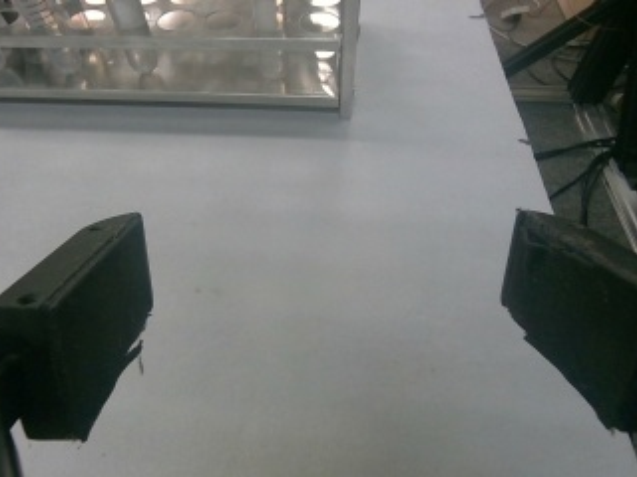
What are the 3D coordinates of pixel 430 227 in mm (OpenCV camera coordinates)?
(46, -5, 181)

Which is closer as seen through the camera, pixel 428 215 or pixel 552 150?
pixel 428 215

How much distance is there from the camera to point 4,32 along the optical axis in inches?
7.82

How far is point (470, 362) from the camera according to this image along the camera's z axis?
0.15 m

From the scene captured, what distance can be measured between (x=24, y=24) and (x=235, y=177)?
0.13 metres

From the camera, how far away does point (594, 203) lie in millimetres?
1122

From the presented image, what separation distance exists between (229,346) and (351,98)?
0.14 metres

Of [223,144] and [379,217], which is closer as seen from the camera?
[379,217]

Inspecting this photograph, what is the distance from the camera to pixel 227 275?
17.0cm

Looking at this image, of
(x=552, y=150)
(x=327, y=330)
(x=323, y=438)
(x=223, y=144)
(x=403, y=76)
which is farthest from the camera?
(x=552, y=150)

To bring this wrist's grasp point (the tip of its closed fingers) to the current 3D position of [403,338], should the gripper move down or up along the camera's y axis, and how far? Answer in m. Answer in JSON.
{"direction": "down", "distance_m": 0.029}

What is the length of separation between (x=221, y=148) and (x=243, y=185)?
2.9cm

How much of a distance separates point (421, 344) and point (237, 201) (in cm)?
9.8

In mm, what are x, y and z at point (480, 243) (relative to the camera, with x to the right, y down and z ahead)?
(64, 2, 176)

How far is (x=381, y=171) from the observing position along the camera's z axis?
7.90 inches

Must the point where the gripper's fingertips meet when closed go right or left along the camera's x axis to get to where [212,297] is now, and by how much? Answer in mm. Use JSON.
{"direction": "left", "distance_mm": 44}

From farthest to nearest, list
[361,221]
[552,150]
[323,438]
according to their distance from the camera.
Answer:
[552,150]
[361,221]
[323,438]

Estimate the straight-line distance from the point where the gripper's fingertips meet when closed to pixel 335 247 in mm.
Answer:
64

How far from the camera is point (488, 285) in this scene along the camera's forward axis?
165 mm

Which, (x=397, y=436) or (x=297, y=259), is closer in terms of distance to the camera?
(x=397, y=436)

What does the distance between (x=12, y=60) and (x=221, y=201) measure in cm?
13.8

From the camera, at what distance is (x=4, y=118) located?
0.23m

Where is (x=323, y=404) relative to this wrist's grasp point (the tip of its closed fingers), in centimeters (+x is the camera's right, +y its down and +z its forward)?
(-0.1, 4.7, 2.7)

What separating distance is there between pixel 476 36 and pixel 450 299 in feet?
0.64

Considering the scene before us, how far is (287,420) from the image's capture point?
137mm

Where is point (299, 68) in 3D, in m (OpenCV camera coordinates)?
(-0.009, -0.084, 0.214)

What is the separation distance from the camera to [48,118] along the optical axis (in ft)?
0.75
